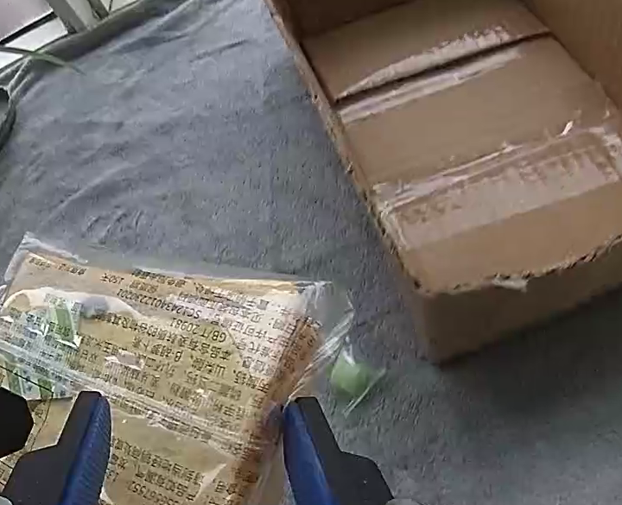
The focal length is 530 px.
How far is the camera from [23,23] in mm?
492

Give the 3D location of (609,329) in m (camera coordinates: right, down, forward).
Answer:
(0.132, 0.031, 0.204)

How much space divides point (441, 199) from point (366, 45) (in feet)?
0.445

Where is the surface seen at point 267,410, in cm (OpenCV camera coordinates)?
(-0.9, 3.7, 12.1)

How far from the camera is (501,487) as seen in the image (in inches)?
7.26

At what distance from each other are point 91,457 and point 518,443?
0.167m

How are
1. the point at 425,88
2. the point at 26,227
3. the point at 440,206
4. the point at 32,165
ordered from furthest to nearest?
1. the point at 32,165
2. the point at 26,227
3. the point at 425,88
4. the point at 440,206

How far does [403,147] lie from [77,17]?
1.171 feet

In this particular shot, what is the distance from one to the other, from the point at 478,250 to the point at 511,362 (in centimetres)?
5.4

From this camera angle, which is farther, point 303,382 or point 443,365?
point 443,365

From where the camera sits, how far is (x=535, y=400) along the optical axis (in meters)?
0.199

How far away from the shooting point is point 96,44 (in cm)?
46.0

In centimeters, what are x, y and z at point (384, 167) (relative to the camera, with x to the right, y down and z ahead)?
(4.0, -4.5, 27.8)

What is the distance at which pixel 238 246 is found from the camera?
0.280 m

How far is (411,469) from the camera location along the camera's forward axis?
0.198 m

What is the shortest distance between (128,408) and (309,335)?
5.1cm

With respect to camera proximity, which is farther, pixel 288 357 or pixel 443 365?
pixel 443 365

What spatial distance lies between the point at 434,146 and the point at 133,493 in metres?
0.226

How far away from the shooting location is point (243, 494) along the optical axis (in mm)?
113

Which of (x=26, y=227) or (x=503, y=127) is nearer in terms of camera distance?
(x=503, y=127)

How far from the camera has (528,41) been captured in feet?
0.981

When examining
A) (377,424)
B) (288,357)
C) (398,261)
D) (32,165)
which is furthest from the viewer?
(32,165)

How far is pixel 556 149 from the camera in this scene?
255mm
